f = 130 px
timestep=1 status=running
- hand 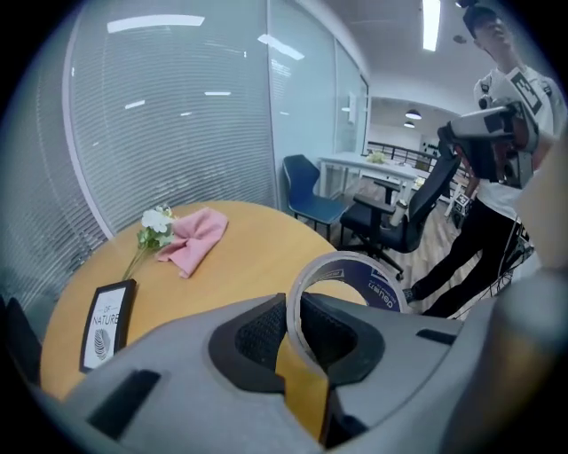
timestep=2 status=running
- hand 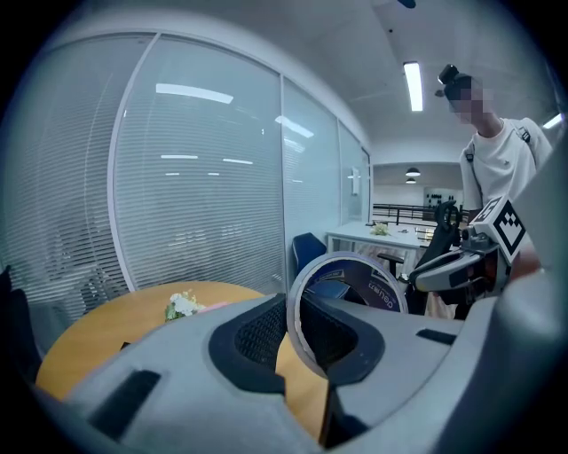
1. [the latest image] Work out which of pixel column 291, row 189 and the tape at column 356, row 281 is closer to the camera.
tape at column 356, row 281
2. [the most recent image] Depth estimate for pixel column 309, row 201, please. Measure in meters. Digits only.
1.289
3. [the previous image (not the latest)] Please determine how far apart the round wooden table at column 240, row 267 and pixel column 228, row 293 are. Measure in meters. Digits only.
0.056
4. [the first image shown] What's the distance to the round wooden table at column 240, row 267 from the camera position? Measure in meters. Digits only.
0.246
